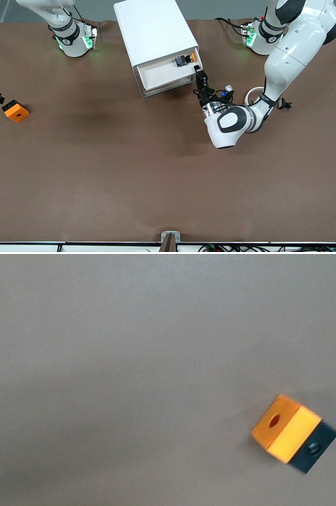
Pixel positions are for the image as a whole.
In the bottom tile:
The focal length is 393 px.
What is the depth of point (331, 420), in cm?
57.6
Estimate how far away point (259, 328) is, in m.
0.539
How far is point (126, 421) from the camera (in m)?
0.567
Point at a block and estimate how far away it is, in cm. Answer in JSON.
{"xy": [293, 431], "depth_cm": 50.0}
